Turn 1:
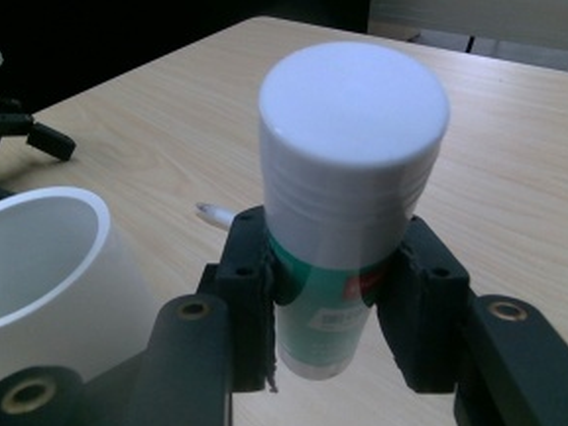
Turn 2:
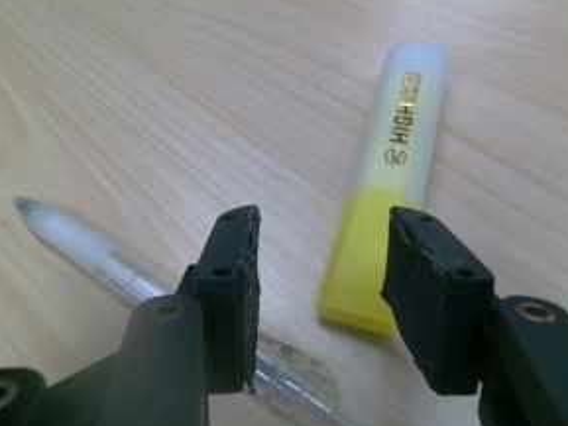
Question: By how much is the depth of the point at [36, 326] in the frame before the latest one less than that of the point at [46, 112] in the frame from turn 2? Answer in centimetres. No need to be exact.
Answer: 4 centimeters.

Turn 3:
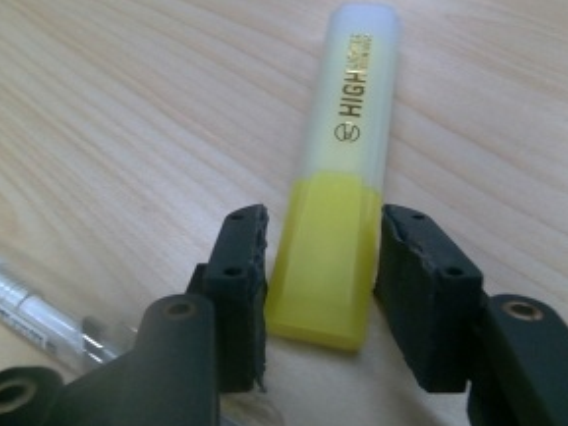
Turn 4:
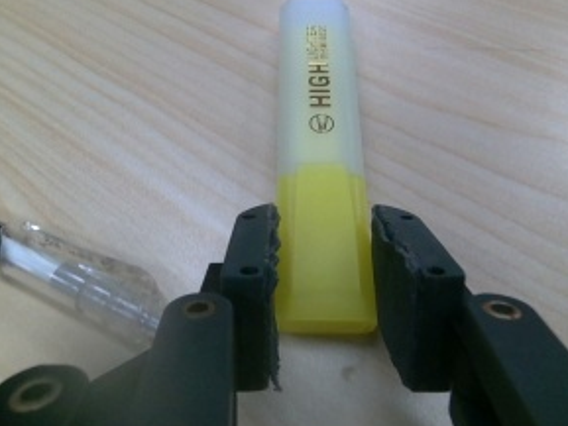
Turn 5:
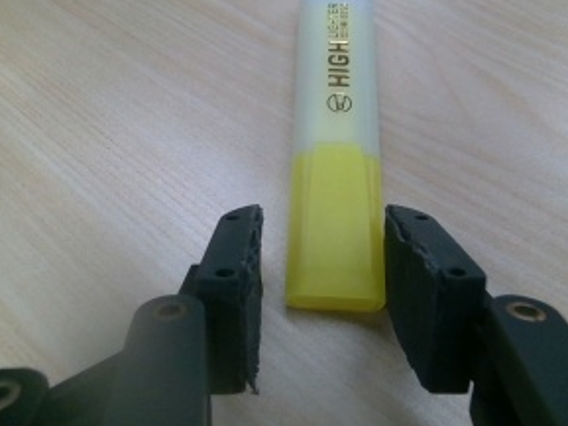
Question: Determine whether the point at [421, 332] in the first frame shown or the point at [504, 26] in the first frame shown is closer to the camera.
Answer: The point at [421, 332] in the first frame shown.

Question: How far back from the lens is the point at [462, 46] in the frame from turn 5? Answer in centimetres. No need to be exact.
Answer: 15 centimeters.

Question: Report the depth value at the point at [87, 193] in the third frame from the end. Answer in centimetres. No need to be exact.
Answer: 13 centimeters.

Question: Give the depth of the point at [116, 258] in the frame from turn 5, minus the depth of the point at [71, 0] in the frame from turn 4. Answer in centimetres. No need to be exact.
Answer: -7 centimeters.

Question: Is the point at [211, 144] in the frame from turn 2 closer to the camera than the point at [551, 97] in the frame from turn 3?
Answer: No.

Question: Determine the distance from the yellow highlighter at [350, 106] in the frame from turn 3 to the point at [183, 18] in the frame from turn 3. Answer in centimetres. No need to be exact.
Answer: 9 centimeters.

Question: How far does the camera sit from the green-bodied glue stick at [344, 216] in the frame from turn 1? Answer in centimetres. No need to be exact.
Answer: 7 centimeters.

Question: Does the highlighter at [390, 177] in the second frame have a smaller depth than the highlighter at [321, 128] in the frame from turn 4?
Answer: No.

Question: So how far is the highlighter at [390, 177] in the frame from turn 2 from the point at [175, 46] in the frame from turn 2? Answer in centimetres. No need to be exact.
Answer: 14 centimeters.

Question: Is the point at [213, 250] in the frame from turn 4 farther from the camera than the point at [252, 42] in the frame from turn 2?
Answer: No.

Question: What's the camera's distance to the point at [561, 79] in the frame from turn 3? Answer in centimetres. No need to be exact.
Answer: 15 centimeters.

